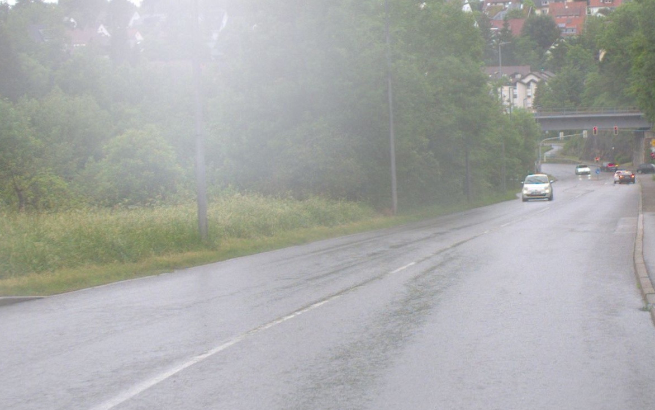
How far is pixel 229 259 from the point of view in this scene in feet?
117

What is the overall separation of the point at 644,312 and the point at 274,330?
429 centimetres

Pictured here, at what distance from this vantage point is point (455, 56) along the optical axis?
77971 millimetres

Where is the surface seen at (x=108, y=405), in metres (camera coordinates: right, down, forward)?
(-1.46, 1.32, 12.78)

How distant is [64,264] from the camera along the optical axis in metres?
29.0

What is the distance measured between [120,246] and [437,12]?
46.8 meters

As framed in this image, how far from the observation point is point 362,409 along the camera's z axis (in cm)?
1248

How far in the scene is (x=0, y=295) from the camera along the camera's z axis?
22.2m

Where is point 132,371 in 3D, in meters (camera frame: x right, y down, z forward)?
(-1.52, 1.29, 14.94)

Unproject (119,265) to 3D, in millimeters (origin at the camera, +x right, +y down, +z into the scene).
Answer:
(-3406, 978, 31405)

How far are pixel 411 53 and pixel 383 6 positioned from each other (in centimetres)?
256

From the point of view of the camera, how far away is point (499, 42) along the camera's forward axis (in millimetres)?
79151

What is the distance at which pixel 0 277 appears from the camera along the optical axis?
85.5ft

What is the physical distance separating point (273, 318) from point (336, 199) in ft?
118

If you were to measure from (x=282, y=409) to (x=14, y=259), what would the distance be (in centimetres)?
1547

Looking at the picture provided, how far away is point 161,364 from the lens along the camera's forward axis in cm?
1487

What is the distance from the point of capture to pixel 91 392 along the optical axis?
44.0ft
